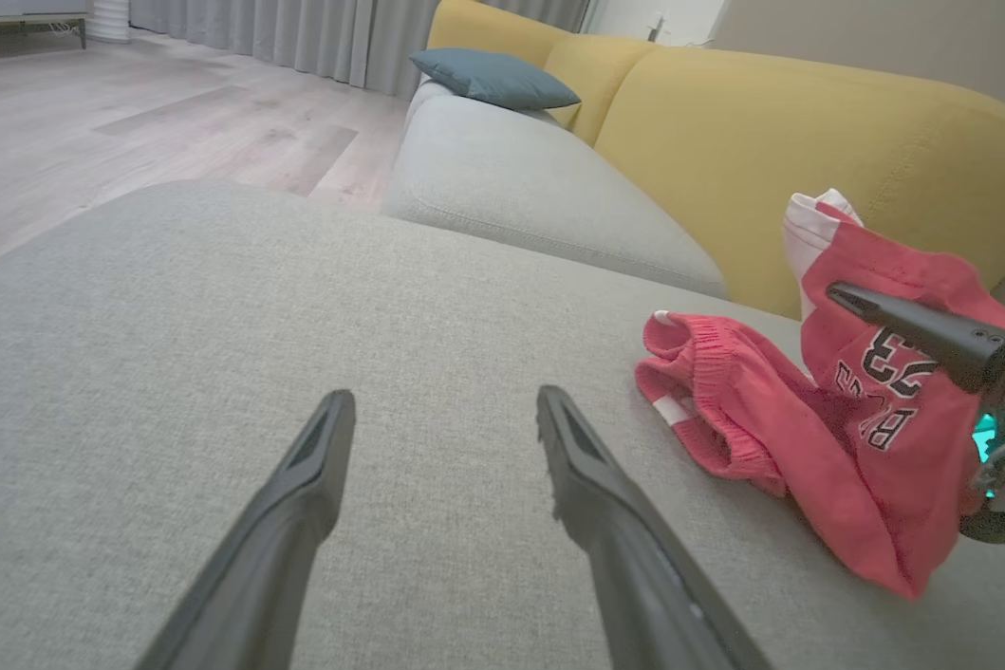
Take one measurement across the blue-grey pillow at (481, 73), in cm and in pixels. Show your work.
True span ≈ 64.7 cm
Endpoints: (412, 55), (580, 101)
Span in pixels = sqrt((580 - 412)^2 + (101 - 55)^2) = 174 px
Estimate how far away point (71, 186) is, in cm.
110.6
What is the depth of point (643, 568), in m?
0.07
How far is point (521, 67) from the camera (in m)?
1.69
